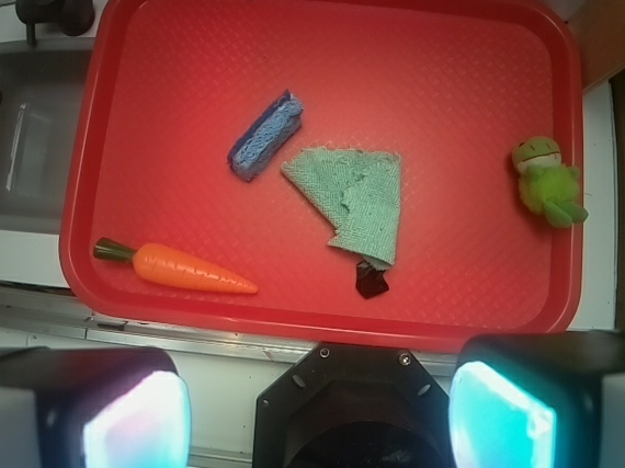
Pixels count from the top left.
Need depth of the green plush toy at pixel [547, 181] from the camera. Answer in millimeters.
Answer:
261 mm
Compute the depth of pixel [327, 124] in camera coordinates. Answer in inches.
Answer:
11.6 in
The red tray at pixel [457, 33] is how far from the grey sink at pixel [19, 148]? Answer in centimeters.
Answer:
39.8 cm
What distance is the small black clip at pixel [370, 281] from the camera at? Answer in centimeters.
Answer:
27.6 cm
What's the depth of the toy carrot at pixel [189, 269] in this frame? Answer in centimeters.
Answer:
26.4 cm
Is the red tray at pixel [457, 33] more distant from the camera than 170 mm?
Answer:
yes
